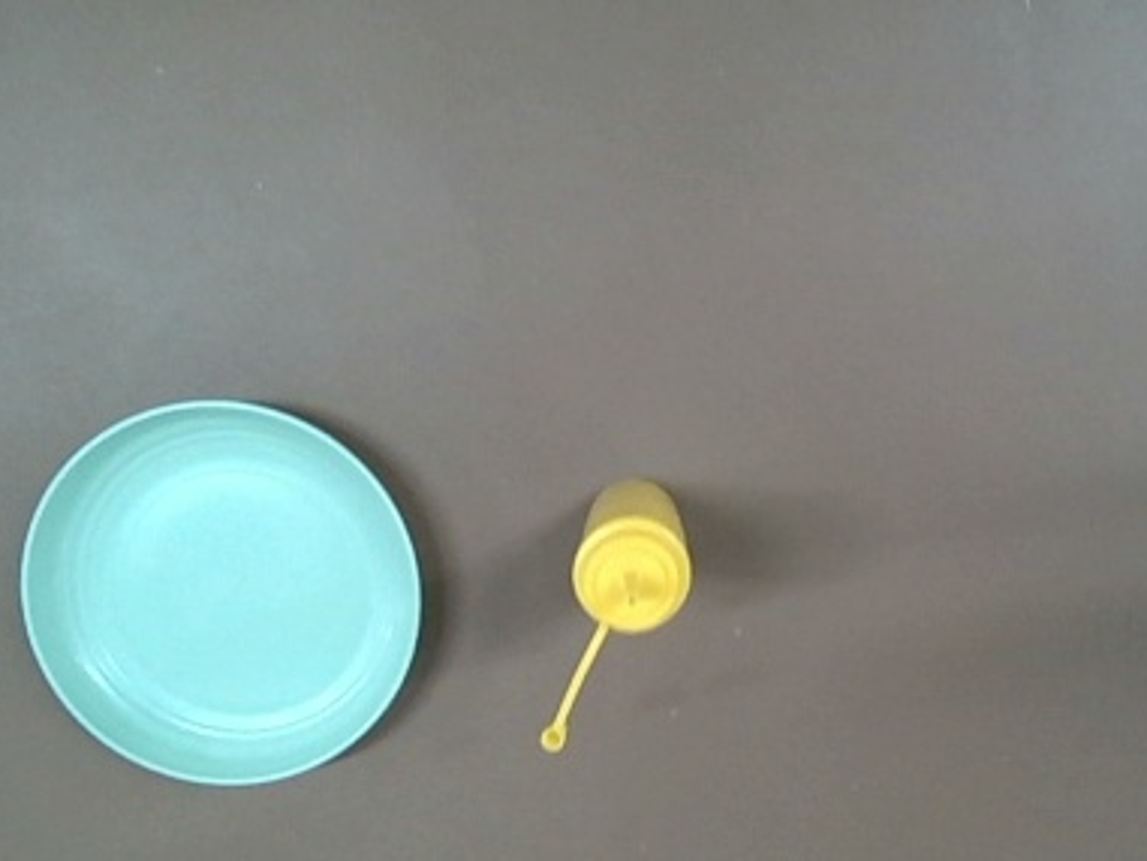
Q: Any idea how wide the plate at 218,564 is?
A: ~19.9 centimeters
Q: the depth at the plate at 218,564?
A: ~60.1 centimeters
